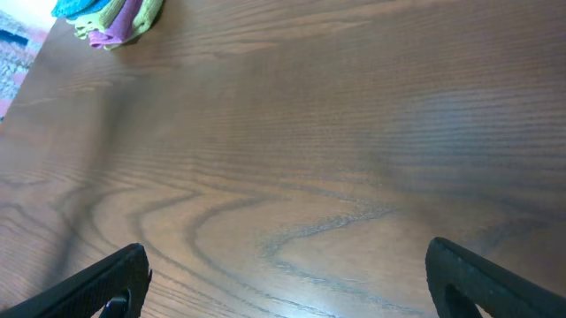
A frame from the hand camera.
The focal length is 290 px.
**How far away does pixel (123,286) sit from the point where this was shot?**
0.084 metres

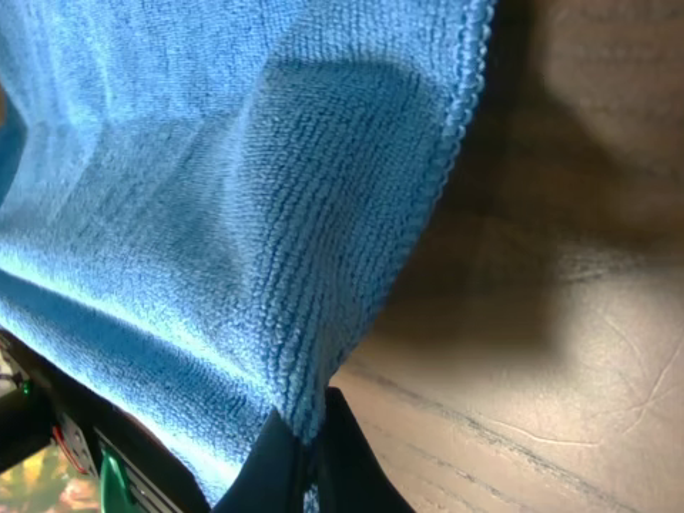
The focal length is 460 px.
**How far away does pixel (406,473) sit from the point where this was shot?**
0.158 metres

